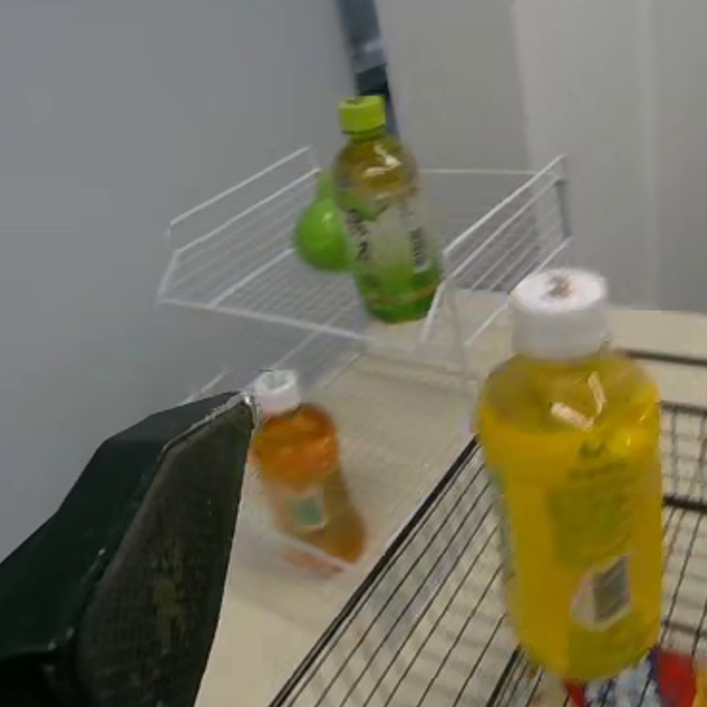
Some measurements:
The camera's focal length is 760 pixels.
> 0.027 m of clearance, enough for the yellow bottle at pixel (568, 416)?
no
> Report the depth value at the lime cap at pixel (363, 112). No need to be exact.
0.48 m
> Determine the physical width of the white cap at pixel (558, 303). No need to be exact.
0.03 m
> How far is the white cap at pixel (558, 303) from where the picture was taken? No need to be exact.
0.23 m
